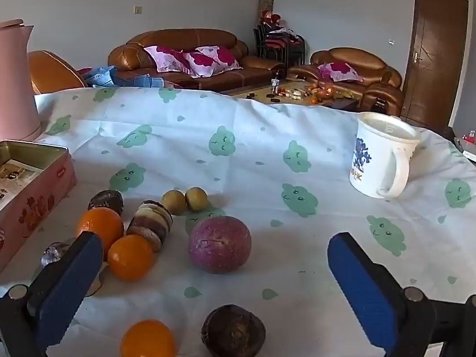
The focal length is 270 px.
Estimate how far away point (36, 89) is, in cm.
114.1
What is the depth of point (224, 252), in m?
0.197
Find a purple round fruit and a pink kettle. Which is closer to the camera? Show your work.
Purple round fruit: at (219, 243), depth ≈ 19.7 cm
Pink kettle: at (2, 101), depth ≈ 36.1 cm
Compare the depths: 19.7 < 36.1
Closer to the camera: purple round fruit
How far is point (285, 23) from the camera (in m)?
4.123
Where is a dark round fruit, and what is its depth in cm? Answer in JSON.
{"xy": [234, 335], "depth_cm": 14.4}
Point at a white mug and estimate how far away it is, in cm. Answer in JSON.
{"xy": [385, 145], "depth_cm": 29.0}
